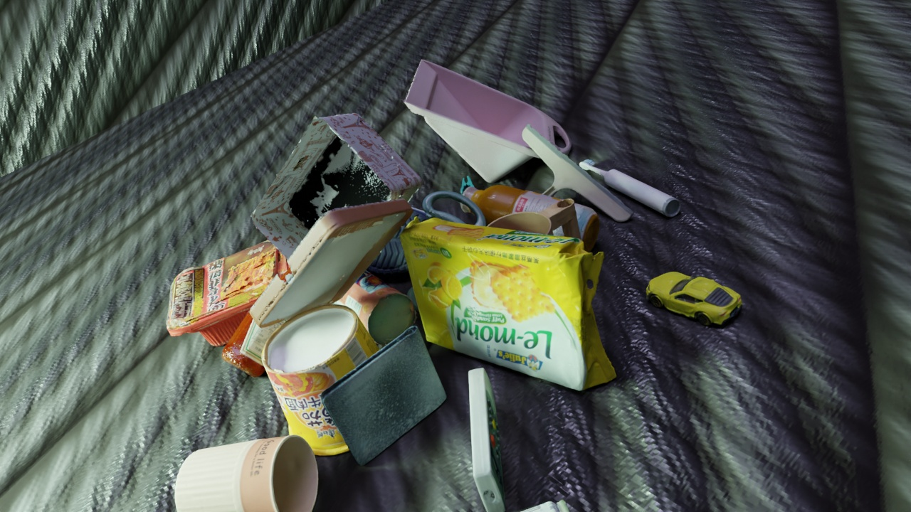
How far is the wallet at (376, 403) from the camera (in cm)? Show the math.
Opposite edges: (339, 432), (433, 362)
Real size ~ 11.8 cm
Size in the image = sqrt((433 - 339)**2 + (432 - 362)**2) = 117 px
Focal length ~ 650 px
Distance from the camera = focal length * real size / size in the image = 650 * 11.8 / 117 = 65.6 cm
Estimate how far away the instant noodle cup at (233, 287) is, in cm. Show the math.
Opposite edges: (169, 334), (279, 251)
Real size ~ 19.8 cm
Size in the image = sqrt((279 - 169)**2 + (334 - 251)**2) = 138 px
Distance from the camera = focal length * real size / size in the image = 650 * 19.8 / 138 = 93.3 cm
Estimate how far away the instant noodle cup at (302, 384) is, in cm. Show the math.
Opposite edges: (322, 306), (322, 455)
Real size ~ 16.2 cm
Size in the image = 455 - 306 = 149 px
Distance from the camera = focal length * real size / size in the image = 650 * 16.2 / 149 = 70.7 cm
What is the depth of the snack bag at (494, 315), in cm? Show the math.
Opposite edges: (400, 236), (602, 264)
Real size ~ 21.8 cm
Size in the image = sqrt((602 - 400)**2 + (264 - 236)**2) = 204 px
Distance from the camera = focal length * real size / size in the image = 650 * 21.8 / 204 = 69.5 cm
